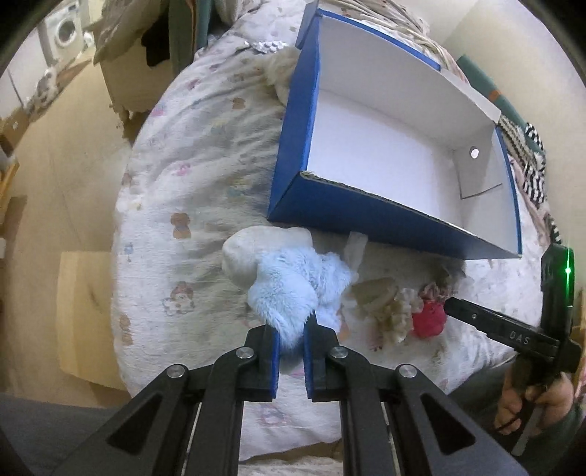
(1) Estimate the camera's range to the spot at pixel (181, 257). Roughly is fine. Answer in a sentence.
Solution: The depth of the spot at pixel (181, 257) is 188 mm.
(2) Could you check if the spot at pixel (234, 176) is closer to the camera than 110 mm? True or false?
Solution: false
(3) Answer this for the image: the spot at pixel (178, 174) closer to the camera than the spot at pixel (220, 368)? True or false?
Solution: false
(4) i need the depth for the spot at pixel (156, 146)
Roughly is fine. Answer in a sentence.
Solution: From the lens, the spot at pixel (156, 146) is about 214 mm away.
